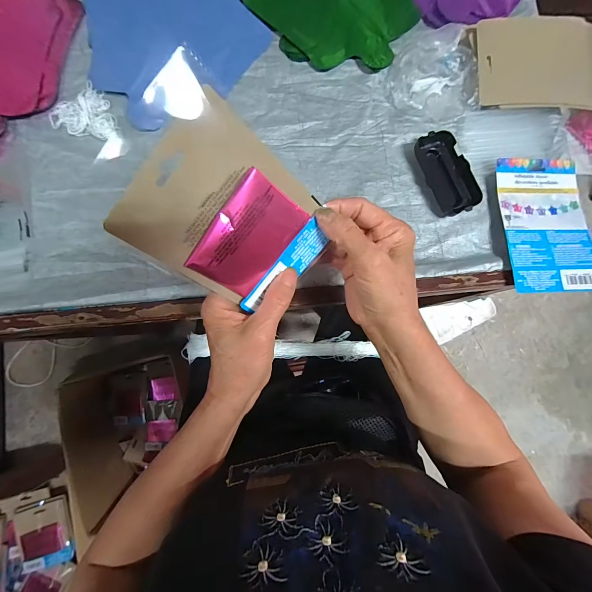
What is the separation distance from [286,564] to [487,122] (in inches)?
21.24

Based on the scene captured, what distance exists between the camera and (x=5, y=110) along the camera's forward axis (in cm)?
38.0

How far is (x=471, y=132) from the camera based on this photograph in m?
0.428

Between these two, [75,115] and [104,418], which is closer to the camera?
[75,115]

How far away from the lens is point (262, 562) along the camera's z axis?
0.207 metres

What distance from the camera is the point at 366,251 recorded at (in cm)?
25.1

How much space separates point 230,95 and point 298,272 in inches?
11.65

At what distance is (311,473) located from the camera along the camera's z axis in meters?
0.272

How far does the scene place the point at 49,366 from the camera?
999 millimetres

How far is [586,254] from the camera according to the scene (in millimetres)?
393

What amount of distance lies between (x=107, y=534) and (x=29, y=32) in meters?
0.598

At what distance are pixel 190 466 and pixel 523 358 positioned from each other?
127.1cm

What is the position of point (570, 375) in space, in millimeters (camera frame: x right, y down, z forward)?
(1013, 294, 1145)

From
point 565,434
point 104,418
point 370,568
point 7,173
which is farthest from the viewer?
point 565,434

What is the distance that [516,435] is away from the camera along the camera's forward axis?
3.587 ft

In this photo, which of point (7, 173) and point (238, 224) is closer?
point (238, 224)

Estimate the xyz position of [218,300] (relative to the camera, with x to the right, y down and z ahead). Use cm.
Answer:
(-6.8, 0.4, 27.1)

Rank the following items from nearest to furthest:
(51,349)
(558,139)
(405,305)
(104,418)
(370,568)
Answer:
(370,568), (405,305), (558,139), (104,418), (51,349)

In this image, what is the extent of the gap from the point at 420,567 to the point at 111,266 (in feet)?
1.339

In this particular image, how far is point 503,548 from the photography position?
0.730 ft

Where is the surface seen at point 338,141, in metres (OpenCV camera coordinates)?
(0.057, -0.211, 0.423)

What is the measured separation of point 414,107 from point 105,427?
103.6 centimetres

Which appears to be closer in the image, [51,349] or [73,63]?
[73,63]
